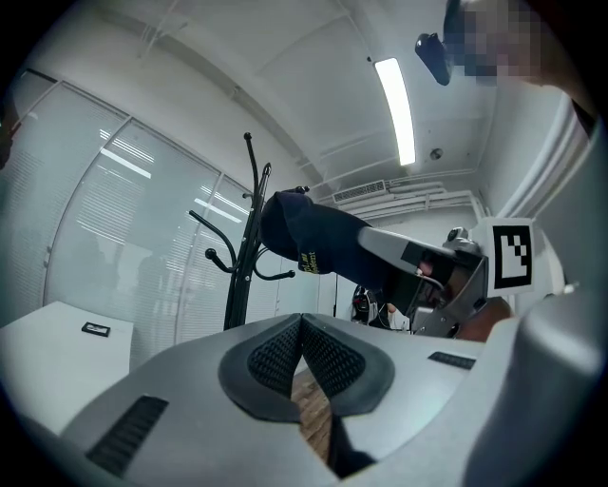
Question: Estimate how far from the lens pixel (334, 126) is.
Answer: Pixel (334, 126) sits about 1572 mm away.

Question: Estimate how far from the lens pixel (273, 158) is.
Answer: Pixel (273, 158) sits about 1862 mm away.

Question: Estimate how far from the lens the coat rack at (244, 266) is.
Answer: The coat rack at (244, 266) sits about 350 mm away.

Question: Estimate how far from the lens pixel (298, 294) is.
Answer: Pixel (298, 294) sits about 2115 mm away.

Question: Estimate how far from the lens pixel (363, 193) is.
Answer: Pixel (363, 193) sits about 2085 mm away.

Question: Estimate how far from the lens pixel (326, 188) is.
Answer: Pixel (326, 188) sits about 2779 mm away.

